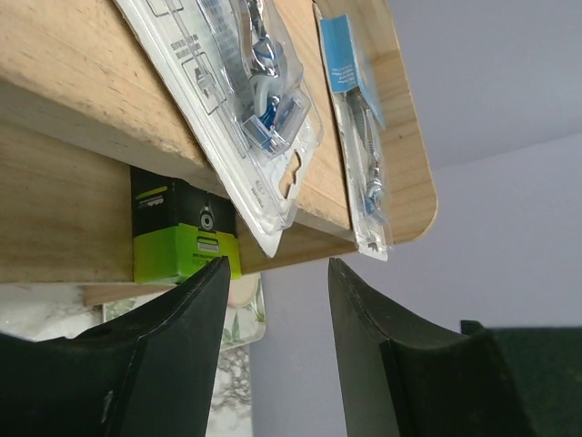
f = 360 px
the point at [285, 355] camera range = 84.3 centimetres
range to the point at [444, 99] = 56.7 centimetres
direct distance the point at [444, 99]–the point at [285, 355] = 63.7 centimetres
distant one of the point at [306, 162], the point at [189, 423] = the point at [306, 162]
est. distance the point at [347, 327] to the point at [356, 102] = 22.7 centimetres
